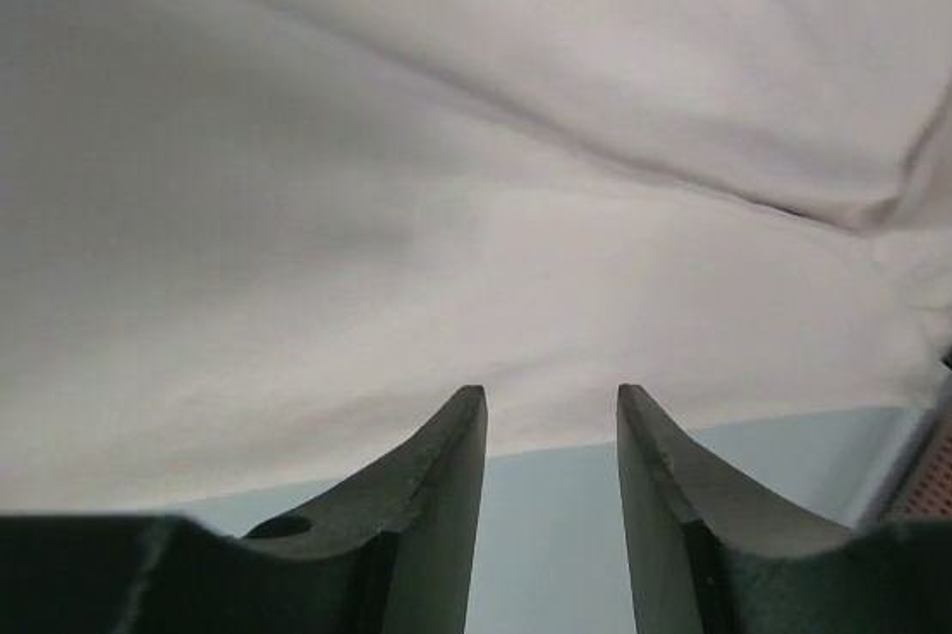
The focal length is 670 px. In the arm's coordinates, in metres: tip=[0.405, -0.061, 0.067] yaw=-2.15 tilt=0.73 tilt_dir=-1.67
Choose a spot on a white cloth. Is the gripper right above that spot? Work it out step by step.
White cloth: pixel (346, 162)
Going straight down, the gripper lands at: (433, 310)
Error right in the picture: about -0.018 m
Error up in the picture: about 0.046 m
Picture right, in the arm's axes = (cos(yaw), sin(yaw)) = (cos(-2.15), sin(-2.15)) = (-0.547, -0.837)
Picture up, in the arm's axes = (-sin(yaw), cos(yaw)) = (0.837, -0.547)
Move = error right * picture right + error up * picture up = -0.018 * (-0.547, -0.837) + 0.046 * (0.837, -0.547) = (0.048, -0.010) m
New position = tip + move = (0.405, -0.061) + (0.048, -0.010) = (0.453, -0.071) m
Distance to move = sqrt(0.048^2 + (-0.010)^2) = 0.049 m
Lined up (within 0.02 m)? 0.049 >= 0.02, so no
